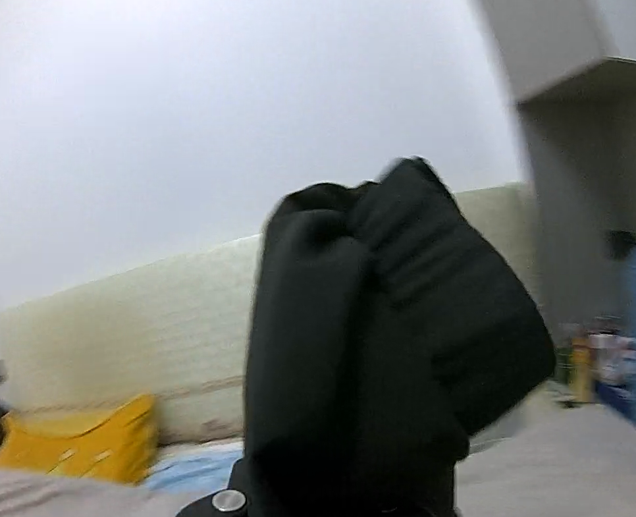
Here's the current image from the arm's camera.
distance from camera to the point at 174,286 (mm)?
1080 millimetres
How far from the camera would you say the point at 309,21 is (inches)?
43.5 inches
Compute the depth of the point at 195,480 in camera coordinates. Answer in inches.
30.9 inches
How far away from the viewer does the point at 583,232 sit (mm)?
1058 millimetres
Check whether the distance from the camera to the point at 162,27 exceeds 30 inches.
Yep
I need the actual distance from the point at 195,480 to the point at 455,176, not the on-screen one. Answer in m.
1.062 metres
